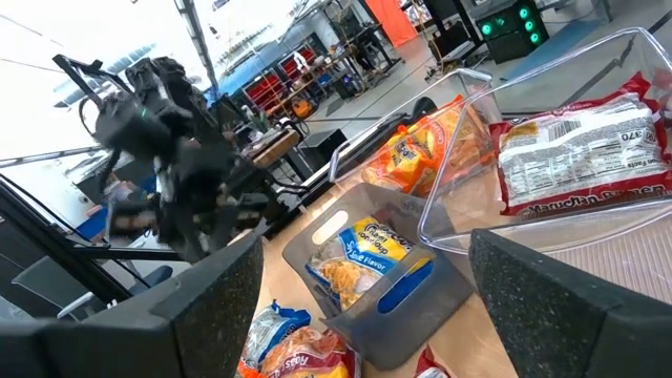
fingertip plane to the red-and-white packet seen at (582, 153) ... 17.3 centimeters
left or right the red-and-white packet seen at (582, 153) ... right
